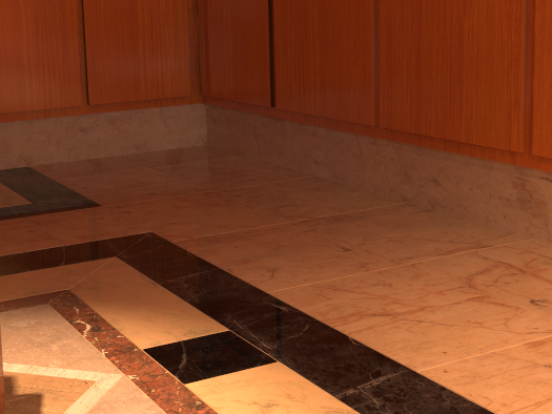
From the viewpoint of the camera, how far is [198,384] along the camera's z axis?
208 centimetres

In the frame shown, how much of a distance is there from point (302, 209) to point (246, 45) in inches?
49.1

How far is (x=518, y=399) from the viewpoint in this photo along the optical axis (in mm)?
1993

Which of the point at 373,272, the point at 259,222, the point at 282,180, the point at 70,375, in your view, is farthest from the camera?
the point at 282,180

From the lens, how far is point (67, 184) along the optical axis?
4243 mm

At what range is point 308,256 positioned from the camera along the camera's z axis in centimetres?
303

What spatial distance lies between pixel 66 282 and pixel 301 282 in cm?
71

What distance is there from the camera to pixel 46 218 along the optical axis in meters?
3.61

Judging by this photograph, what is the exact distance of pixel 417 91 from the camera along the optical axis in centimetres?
352

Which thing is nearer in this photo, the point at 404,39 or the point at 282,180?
the point at 404,39

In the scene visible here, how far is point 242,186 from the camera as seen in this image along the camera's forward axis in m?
4.11

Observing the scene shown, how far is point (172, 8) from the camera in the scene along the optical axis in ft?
16.1

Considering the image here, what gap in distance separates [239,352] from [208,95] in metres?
2.93

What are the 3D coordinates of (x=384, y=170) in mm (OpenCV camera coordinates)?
(440, -150, 3857)

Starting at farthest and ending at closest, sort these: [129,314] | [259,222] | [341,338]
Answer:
[259,222] > [129,314] > [341,338]

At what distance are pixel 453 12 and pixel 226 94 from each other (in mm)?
1779

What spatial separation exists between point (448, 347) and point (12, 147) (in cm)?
302

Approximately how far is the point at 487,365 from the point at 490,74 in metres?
1.32

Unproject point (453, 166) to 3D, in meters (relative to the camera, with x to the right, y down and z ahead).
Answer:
(0.65, -0.15, 3.49)

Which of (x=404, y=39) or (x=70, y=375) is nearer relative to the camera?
(x=70, y=375)

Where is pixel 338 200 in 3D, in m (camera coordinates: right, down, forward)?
(0.25, -0.03, 3.81)

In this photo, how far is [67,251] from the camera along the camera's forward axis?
10.3 ft

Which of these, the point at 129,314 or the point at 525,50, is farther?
the point at 525,50
